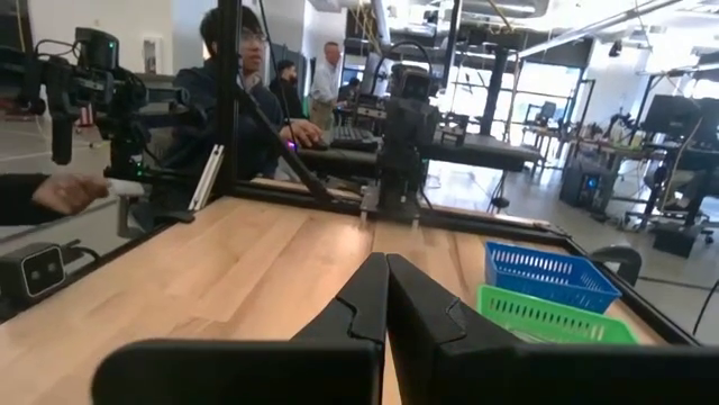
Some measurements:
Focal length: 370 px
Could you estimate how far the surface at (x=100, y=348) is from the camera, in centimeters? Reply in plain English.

The surface at (x=100, y=348) has a depth from the camera of 32.7 cm.

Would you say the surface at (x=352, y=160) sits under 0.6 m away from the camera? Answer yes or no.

No.

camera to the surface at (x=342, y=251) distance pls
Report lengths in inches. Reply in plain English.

The range from the camera to the surface at (x=342, y=251) is 23.3 in.

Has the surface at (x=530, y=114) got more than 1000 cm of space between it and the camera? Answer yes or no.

No.

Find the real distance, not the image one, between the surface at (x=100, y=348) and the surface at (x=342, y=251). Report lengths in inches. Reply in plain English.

The distance of the surface at (x=100, y=348) from the surface at (x=342, y=251) is about 13.4 in.

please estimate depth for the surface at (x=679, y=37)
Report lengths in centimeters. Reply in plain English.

In camera coordinates, the surface at (x=679, y=37) has a depth of 385.7 cm.

